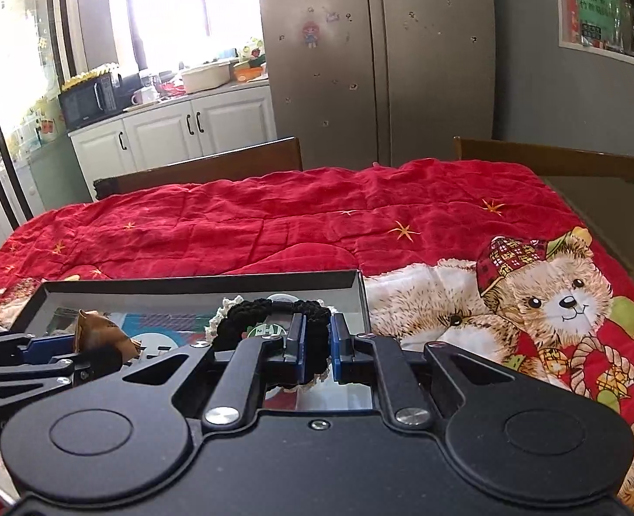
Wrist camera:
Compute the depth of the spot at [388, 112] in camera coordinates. 1134 mm
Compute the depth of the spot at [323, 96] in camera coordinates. 1106 mm
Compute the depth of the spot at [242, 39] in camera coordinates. 1569 mm
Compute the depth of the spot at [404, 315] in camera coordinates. 229 mm
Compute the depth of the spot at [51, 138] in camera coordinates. 1442 mm
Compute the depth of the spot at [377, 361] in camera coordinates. 83 mm
